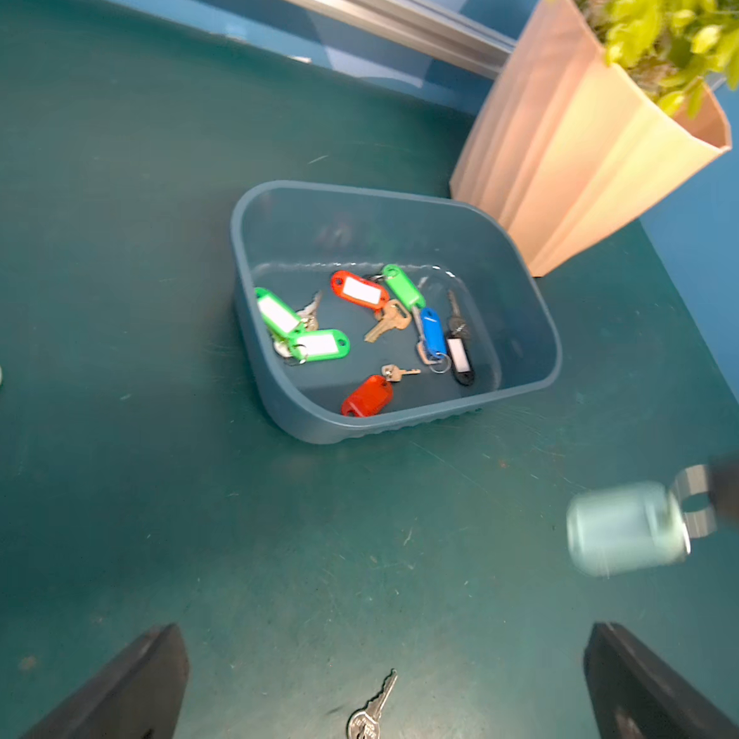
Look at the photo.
In the picture, is the flowerpot further left or further right than the pale-tagged key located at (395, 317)?
right
Should the pale-tagged key go down or up in the frame in order to reach the flowerpot?
up
